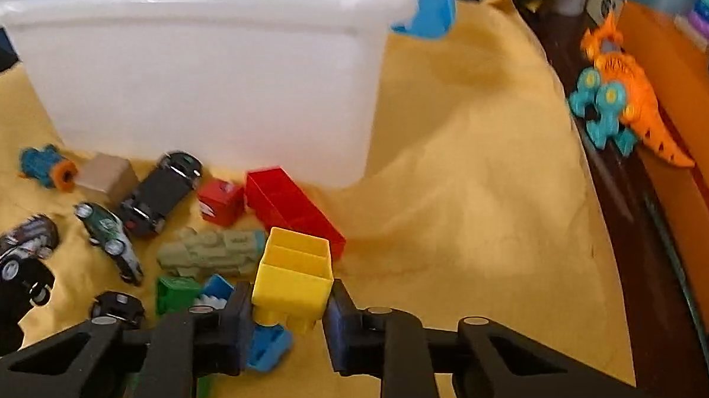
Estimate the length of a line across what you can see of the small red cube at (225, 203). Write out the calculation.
Actual size ≈ 2.7 cm
Edges: (199, 203), (243, 203)
Apparent size = 243 - 199 = 44 px
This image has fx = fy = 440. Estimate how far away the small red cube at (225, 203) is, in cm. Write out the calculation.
Distance from the camera = focal length · actual size / apparent size = 440 · 2.7 / 44 = 27.0 cm
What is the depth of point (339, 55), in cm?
21.0
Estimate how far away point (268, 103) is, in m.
0.25
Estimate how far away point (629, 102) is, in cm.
28.2
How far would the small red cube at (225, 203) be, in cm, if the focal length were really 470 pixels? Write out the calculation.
Distance from the camera = focal length · actual size / apparent size = 470 · 2.7 / 44 = 28.8 cm
